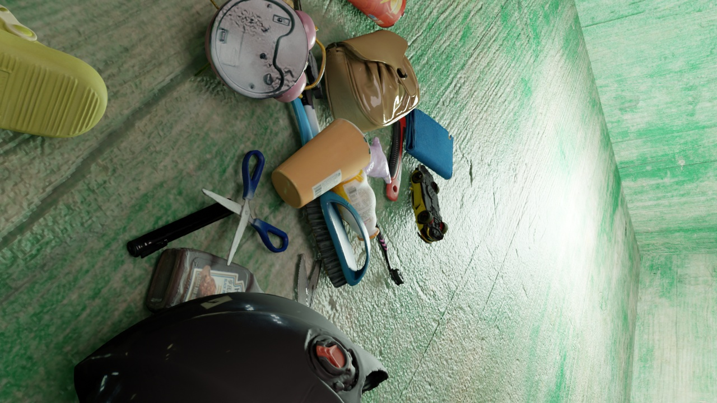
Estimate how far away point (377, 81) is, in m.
0.763
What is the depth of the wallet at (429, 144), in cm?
98.7
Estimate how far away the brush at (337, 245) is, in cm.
71.5
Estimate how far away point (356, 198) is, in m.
0.730
